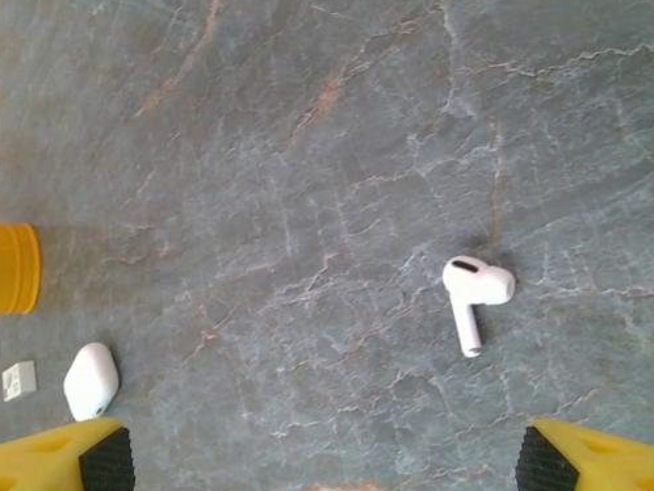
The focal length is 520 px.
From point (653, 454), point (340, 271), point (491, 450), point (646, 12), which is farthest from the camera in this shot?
point (340, 271)

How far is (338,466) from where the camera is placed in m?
0.22

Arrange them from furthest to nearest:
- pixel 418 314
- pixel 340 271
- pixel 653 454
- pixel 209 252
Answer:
pixel 209 252 → pixel 340 271 → pixel 418 314 → pixel 653 454

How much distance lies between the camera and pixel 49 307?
0.47 metres

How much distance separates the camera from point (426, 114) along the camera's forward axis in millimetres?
193

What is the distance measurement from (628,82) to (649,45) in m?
0.01

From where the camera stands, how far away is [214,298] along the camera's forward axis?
11.23 inches

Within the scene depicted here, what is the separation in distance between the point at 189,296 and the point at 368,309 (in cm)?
13.5

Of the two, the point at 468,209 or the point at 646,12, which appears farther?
the point at 468,209

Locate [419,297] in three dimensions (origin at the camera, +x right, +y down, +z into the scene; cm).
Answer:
(3.5, 2.0, 19.3)

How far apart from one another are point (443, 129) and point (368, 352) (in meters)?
0.09

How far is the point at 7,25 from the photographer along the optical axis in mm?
585

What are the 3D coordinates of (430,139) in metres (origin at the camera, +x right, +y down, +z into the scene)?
(0.038, -0.039, 0.192)

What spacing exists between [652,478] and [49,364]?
50.4cm

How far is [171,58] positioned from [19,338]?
14.67 inches

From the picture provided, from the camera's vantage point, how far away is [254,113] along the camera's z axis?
0.27 metres

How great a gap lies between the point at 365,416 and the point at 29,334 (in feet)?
1.42

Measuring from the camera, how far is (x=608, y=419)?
14.8 centimetres

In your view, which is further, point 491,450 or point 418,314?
point 418,314

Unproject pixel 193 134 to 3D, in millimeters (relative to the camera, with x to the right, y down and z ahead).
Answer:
(-79, -66, 304)

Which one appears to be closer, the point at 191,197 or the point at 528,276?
the point at 528,276

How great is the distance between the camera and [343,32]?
8.76 inches

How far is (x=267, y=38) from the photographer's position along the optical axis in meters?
0.26
